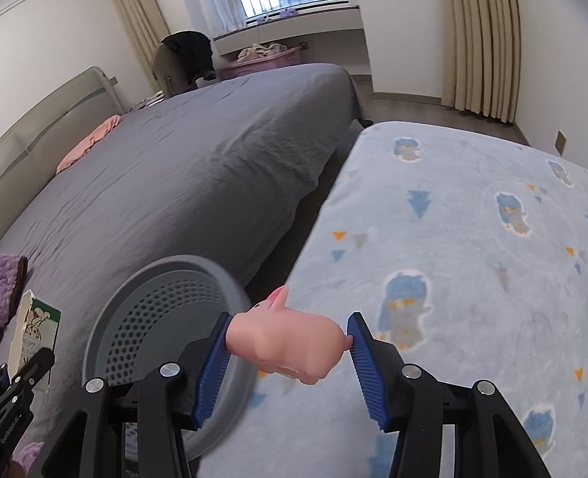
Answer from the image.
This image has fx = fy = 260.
What's the z-distance of pixel [281, 317] from the camera?
Answer:
4.0 inches
How far is the pale blue throw at [481, 267] from me, looking through this camera?
Answer:
9.4 inches
What distance is the pink pig at [289, 340] from the camera at?
Answer:
3.8 inches
How far off is pixel [308, 135] from whoever took this picture?
Answer:
29.2 inches
